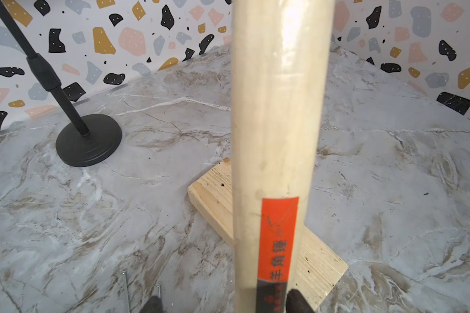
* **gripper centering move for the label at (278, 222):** 2.4 cm to the right and 3.5 cm up.
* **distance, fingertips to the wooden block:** 19.3 cm.
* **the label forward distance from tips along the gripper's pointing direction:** 0.8 cm.
